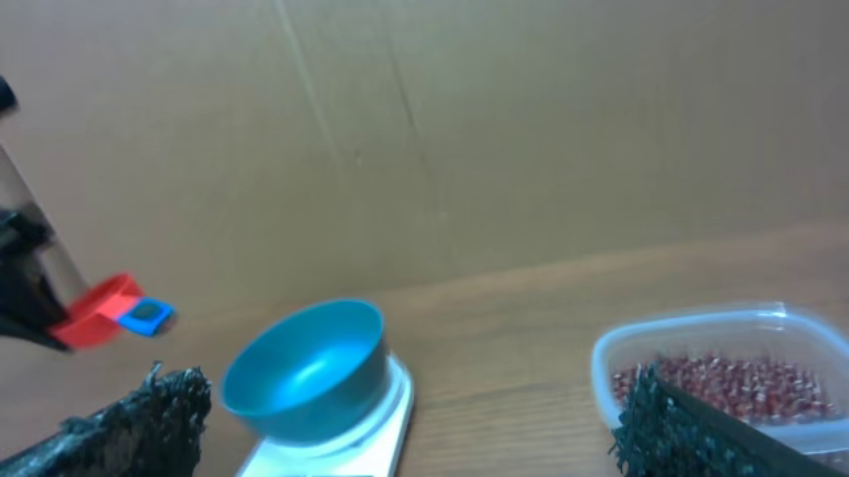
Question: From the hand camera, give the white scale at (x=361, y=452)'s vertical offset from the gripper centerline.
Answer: Looks like 10.5 inches down.

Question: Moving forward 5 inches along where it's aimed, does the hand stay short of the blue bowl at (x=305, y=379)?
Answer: yes

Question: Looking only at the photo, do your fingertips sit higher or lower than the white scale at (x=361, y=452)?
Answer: In the photo, the fingertips appear higher than the white scale at (x=361, y=452).

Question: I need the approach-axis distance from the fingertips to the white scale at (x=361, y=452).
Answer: About 7.9 inches, forward only.

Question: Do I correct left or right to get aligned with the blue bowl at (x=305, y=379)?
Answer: Left for the blue bowl at (x=305, y=379).

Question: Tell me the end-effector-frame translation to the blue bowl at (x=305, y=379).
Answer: Move the gripper 5.2 inches left, 10.9 inches down and 11.9 inches forward.

